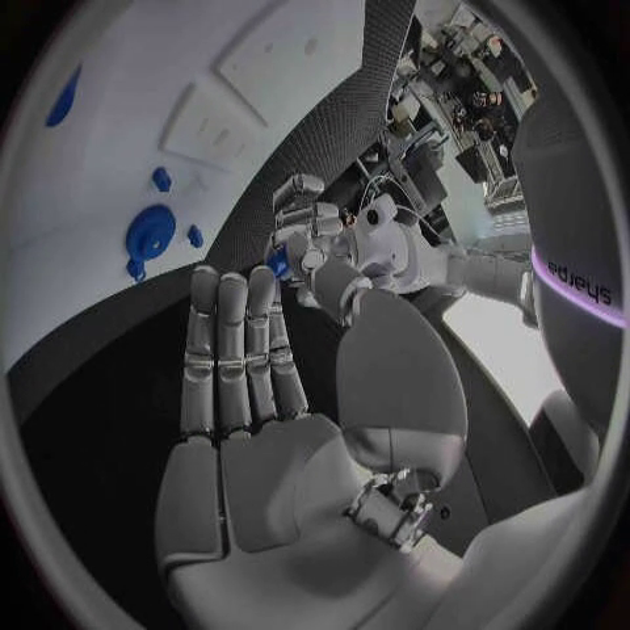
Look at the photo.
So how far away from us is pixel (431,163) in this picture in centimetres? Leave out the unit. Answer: 93.4
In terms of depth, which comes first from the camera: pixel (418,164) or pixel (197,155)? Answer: pixel (197,155)
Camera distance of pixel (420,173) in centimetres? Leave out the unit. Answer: 96.7
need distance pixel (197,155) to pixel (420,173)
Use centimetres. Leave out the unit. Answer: 140.4
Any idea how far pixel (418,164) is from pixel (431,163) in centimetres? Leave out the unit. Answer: 11.2
